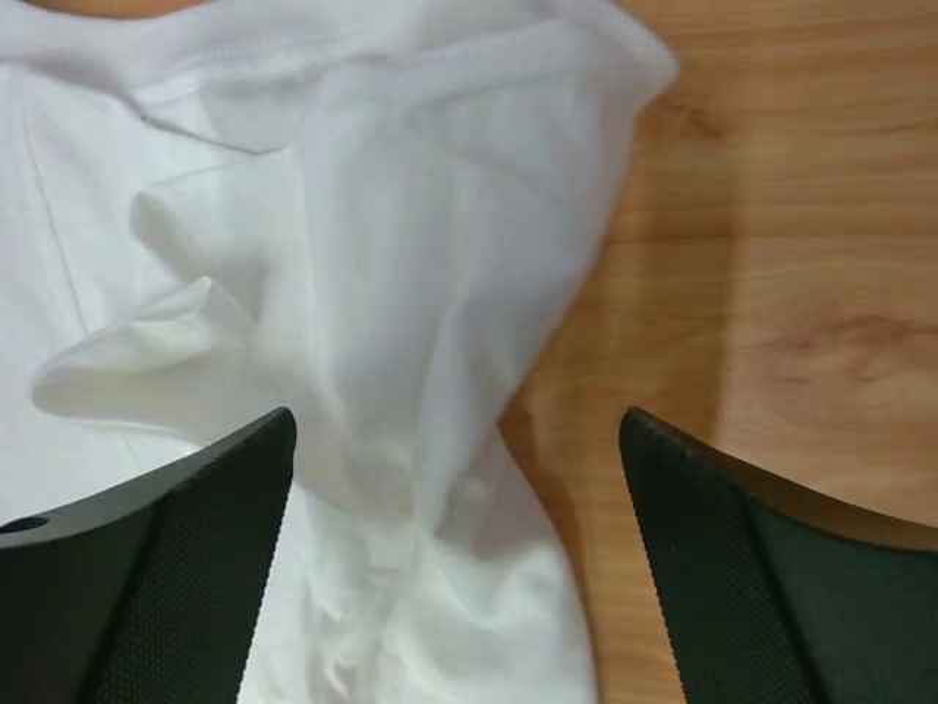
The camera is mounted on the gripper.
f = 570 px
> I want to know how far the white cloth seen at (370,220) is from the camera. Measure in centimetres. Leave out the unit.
13.9
